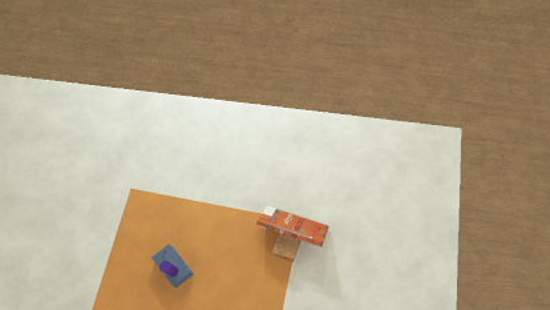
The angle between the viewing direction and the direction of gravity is 23°.
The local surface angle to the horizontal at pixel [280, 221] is 45°.
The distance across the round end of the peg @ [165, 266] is 2.2 centimetres.
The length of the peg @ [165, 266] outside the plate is 5.9 centimetres.
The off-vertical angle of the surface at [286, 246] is 90°.
